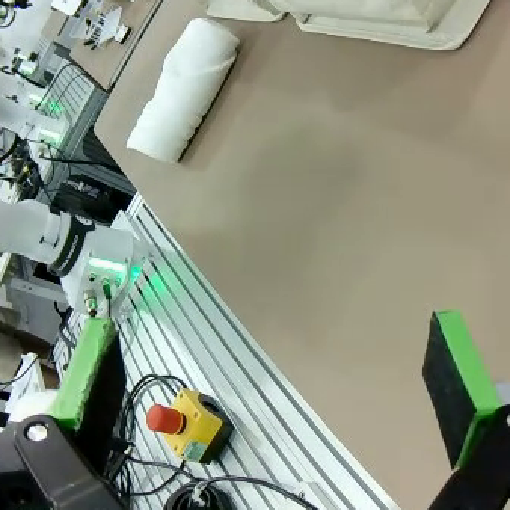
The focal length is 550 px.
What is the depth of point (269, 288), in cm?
52.1
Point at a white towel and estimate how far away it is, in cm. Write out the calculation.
Pixel: (196, 65)
Edges: (149, 155), (218, 24)
Size in pixels = √((218 − 149)² + (155 − 24)²) = 148 px
Physical size ≈ 20.7 cm
Depth = focal length × physical size / size in pixels = 550 × 20.7 / 148 = 76.9 cm
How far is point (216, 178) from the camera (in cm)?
67.8
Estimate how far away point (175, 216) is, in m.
0.722
